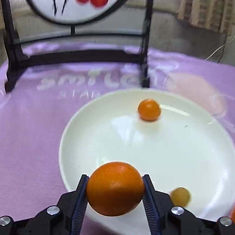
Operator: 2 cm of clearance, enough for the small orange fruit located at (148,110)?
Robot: no
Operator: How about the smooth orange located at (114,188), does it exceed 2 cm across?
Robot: yes
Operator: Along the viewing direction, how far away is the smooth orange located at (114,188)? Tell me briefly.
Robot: 9.6 cm or so.
